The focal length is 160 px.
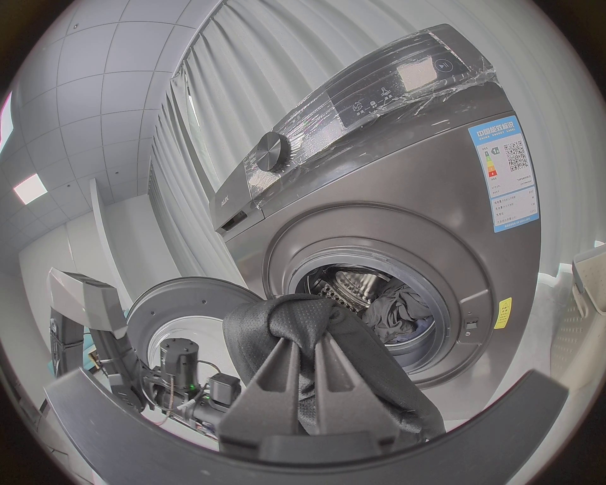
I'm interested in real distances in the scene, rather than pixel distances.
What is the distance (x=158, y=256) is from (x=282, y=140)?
411.3 cm

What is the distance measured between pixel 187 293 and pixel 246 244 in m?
0.173

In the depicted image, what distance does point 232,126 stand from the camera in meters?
0.947

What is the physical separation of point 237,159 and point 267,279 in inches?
39.27

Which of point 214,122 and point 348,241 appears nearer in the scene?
point 348,241

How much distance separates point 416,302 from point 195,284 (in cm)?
50.8

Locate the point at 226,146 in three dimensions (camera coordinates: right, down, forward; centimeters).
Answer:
(-57.1, -70.3, 103.9)

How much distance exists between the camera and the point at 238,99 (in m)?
0.843

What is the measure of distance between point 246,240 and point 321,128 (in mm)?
271

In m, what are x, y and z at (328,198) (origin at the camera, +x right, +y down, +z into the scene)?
(0.033, -0.057, 0.210)

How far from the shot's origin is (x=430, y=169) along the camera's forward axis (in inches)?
5.17

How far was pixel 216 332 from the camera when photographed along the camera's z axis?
312 millimetres

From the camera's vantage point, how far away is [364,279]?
0.573 m

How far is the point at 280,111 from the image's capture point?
0.753 meters

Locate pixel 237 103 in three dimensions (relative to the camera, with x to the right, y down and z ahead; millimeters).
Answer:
(-451, -941, 859)

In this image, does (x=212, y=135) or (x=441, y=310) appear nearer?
(x=441, y=310)

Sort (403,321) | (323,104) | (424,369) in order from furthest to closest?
1. (403,321)
2. (424,369)
3. (323,104)

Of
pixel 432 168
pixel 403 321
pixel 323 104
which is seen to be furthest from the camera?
pixel 403 321

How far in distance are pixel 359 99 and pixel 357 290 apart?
59.9 cm

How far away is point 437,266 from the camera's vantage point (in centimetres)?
16.8

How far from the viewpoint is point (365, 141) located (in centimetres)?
15.5

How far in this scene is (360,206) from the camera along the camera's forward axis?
19.6 centimetres

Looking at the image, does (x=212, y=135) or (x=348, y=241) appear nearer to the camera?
(x=348, y=241)
